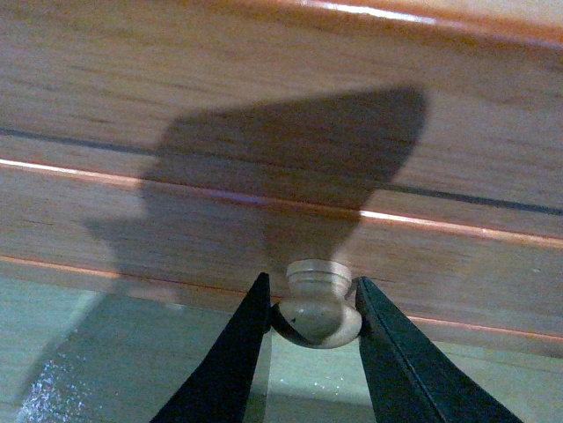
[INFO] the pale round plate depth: no pale round plate in this image
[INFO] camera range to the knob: 85 millimetres
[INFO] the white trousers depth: not visible
